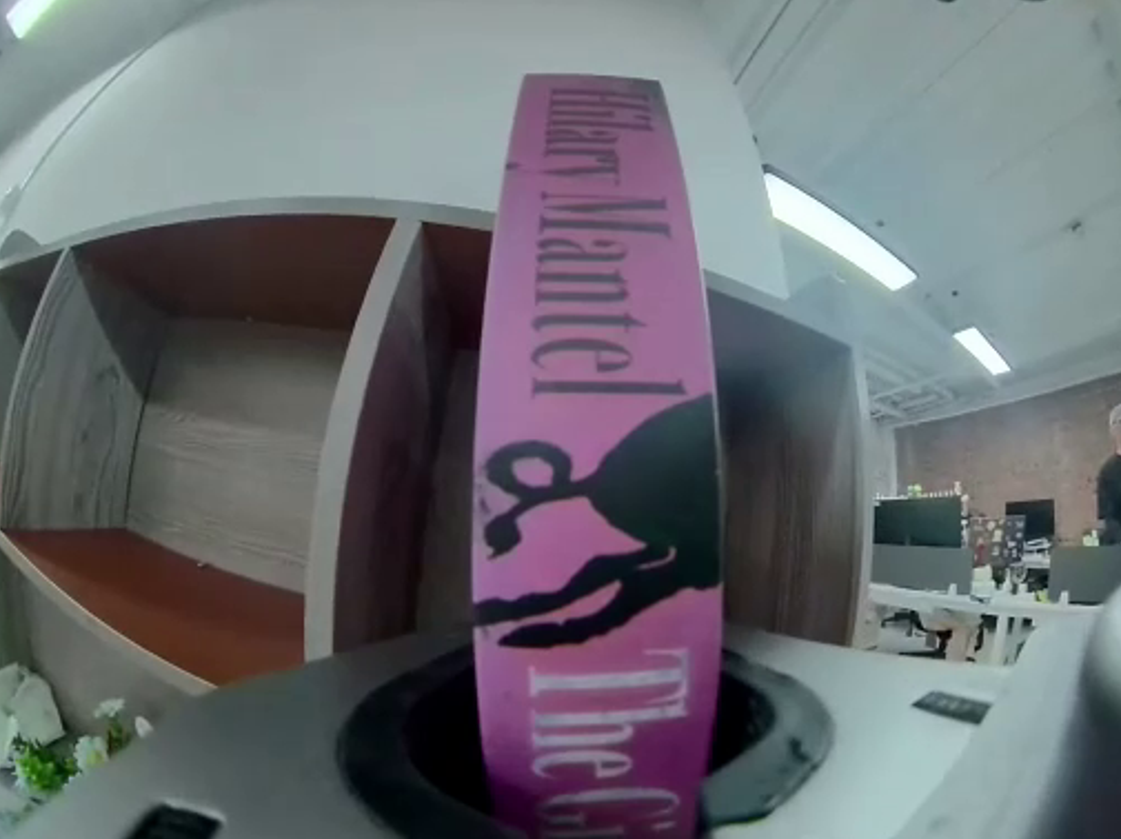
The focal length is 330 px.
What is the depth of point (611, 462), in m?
0.057
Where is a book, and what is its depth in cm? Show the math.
Location: (600, 513)
Edges: (473, 534), (720, 534)
Size in the image = 720 - 473 = 247 px
Actual size ≈ 4.3 cm
Distance from the camera = focal length * actual size / size in the image = 330 * 4.3 / 247 = 5.7 cm
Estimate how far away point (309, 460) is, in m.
0.209
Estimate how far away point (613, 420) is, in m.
0.057
